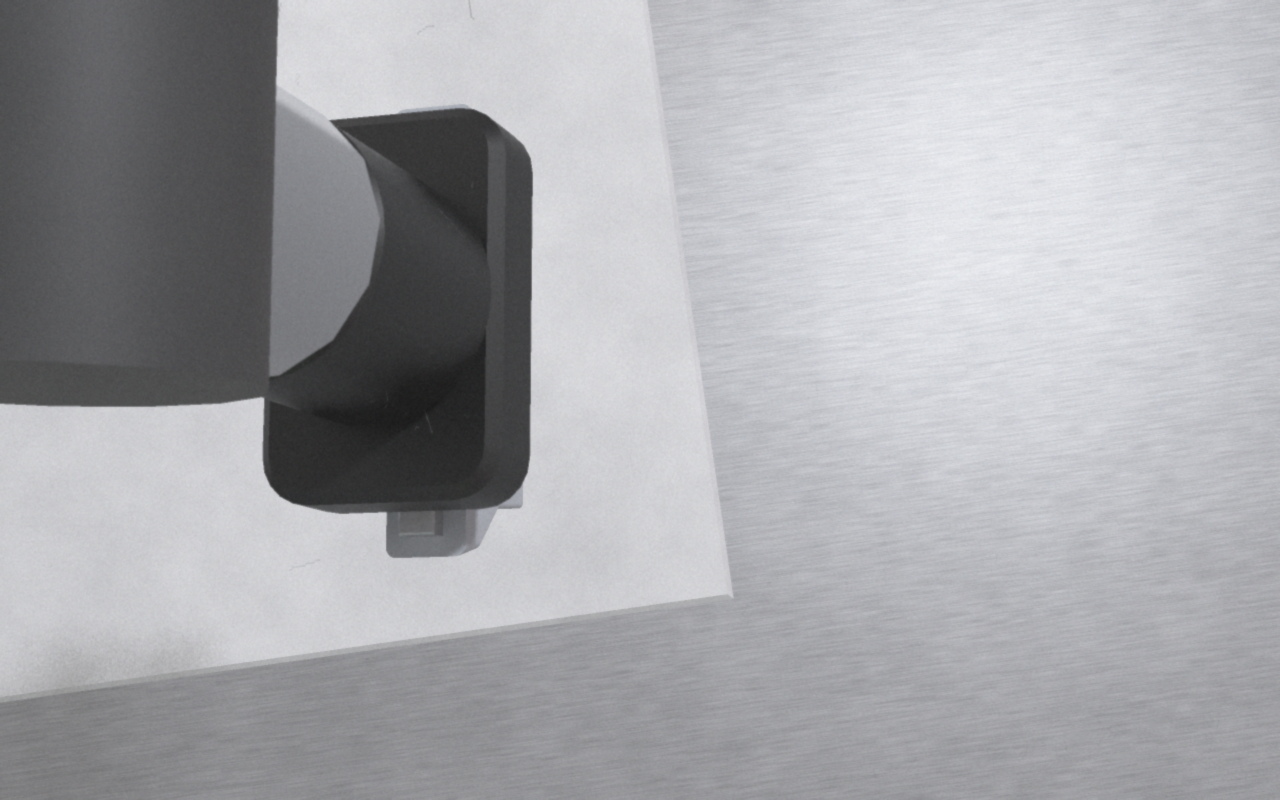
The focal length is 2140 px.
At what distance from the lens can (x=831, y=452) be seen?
66.22 inches

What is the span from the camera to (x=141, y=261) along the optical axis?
0.33m

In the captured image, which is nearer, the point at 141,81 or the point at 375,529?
the point at 141,81

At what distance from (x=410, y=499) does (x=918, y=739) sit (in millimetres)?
1235

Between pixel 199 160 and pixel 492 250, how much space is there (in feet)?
0.49

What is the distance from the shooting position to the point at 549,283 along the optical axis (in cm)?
77.9

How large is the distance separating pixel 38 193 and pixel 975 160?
1438mm

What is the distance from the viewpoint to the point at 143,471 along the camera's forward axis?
773 millimetres

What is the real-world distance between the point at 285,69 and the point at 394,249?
383mm

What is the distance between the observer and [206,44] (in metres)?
0.34

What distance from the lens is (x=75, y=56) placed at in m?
0.33

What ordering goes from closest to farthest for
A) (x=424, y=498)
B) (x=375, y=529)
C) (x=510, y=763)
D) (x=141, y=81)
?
1. (x=141, y=81)
2. (x=424, y=498)
3. (x=375, y=529)
4. (x=510, y=763)

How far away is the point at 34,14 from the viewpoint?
1.061 ft

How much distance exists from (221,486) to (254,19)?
1.444ft

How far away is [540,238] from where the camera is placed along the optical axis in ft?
2.56

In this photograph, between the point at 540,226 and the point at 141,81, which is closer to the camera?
the point at 141,81

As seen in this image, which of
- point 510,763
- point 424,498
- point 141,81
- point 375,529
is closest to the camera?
point 141,81

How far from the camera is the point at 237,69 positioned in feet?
1.13

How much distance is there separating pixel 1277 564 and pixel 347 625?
1089 millimetres

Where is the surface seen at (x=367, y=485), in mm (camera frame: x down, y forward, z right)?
(19, 479, -61)

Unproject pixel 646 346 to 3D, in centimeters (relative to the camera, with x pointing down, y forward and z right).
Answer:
(-1.9, 77.7, 0.2)

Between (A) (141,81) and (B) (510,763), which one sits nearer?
(A) (141,81)

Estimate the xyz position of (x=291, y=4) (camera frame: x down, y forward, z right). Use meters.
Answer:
(-0.146, 0.789, -0.129)
